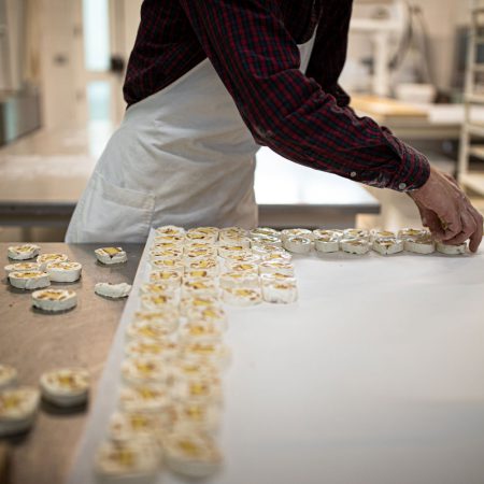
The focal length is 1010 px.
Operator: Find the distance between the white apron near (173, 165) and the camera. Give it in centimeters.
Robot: Looks like 213.9cm.
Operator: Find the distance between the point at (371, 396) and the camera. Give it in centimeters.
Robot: Looks like 149.3cm.
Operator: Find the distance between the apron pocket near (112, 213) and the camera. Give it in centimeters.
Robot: Looks like 214.9cm.
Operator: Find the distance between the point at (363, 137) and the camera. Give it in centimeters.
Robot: Looks like 184.4cm.
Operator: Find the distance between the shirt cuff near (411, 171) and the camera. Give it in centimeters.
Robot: Looks like 188.9cm.
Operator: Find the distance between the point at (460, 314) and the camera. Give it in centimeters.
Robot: Looks like 172.6cm.
